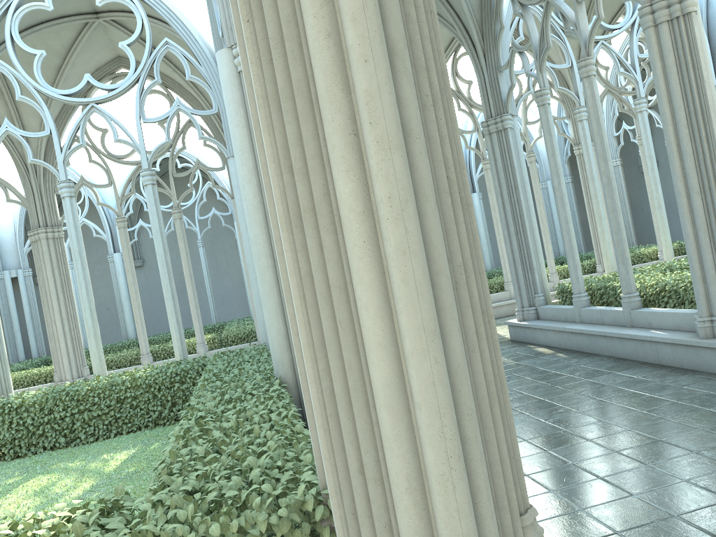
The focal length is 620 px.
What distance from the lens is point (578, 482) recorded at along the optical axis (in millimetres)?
4409

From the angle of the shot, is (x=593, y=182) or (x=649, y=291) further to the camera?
(x=593, y=182)

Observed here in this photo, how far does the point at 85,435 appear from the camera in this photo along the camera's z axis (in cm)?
883

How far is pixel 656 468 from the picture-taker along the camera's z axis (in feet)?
14.4

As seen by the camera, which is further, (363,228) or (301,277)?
(301,277)

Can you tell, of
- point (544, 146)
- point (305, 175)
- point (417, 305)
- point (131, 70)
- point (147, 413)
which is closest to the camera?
point (417, 305)

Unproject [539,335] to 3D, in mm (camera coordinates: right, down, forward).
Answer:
(3073, 1143, 10500)

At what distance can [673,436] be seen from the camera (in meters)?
4.97

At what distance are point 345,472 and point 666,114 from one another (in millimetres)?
6260

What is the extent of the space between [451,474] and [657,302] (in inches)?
306

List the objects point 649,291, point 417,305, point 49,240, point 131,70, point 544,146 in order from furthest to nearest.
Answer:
point 544,146
point 49,240
point 131,70
point 649,291
point 417,305

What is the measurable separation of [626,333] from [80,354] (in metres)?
11.7

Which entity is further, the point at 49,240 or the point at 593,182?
the point at 49,240

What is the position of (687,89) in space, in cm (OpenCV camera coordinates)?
(353, -191, 665)

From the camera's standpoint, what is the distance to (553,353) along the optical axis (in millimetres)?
9502

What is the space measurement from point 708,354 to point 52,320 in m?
12.9

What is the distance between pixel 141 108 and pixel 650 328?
8363mm

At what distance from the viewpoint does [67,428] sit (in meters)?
8.95

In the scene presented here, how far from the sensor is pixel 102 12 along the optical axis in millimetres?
12210

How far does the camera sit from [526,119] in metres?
16.5

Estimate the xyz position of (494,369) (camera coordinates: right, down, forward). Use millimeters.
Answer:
(488, 360, 2211)

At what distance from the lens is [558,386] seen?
7359mm

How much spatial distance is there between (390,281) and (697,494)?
3.12 metres
